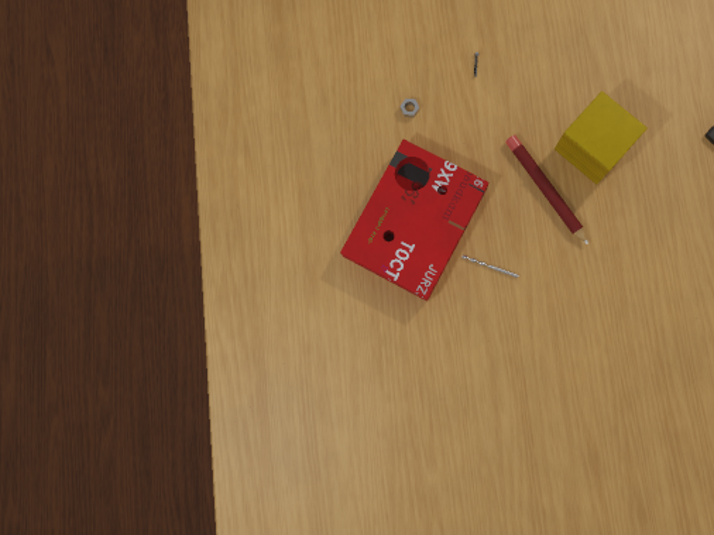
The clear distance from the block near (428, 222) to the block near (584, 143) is 75 mm.
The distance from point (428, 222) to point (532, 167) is 113 mm.
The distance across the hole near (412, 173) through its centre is 32 mm.
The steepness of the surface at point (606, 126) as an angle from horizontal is 0°.
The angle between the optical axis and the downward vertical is 9°.
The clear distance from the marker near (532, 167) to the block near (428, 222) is 39 mm.
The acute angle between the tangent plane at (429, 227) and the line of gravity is 90°.
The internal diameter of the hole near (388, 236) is 11 mm.
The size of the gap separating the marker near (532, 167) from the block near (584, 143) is 23 mm.
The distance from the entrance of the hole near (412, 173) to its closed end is 20 mm.
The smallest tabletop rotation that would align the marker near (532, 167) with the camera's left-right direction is 57°.
